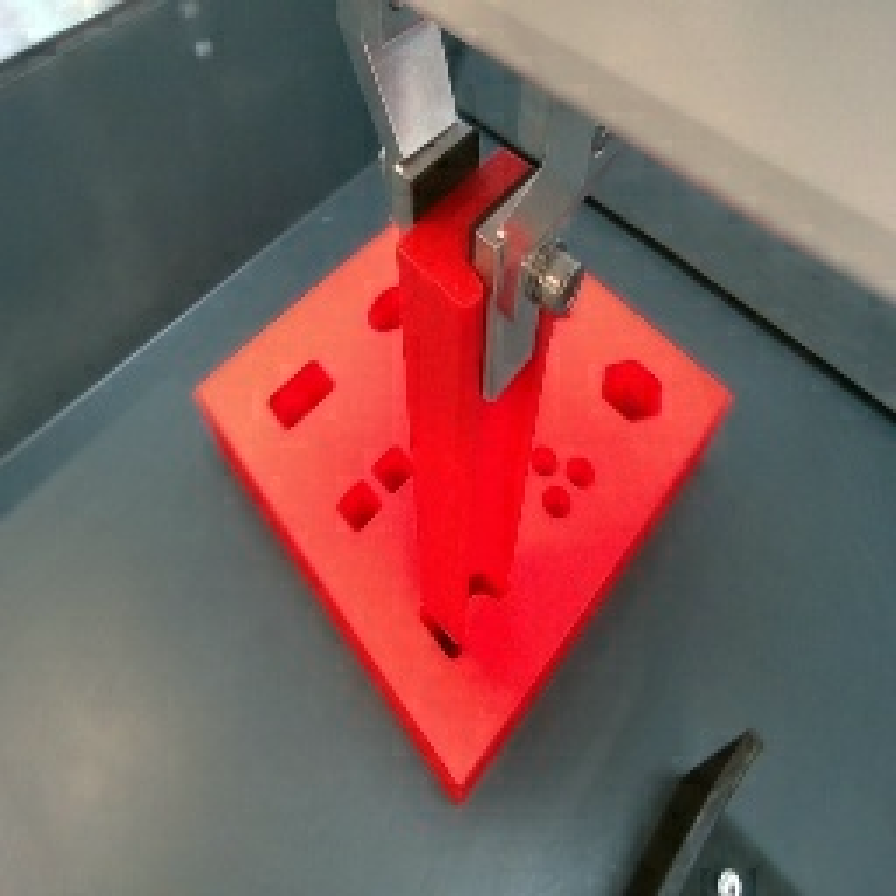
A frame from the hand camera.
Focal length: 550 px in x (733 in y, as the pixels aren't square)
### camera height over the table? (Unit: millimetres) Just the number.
300

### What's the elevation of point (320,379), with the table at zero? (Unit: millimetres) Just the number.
40

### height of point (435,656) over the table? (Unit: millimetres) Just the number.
49

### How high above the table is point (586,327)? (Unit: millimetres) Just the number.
48

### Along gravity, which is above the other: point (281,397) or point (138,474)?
point (281,397)

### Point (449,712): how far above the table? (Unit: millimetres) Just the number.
48

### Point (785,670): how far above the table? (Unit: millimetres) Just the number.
0

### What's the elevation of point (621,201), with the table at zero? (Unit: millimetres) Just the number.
15

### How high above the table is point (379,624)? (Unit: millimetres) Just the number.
49

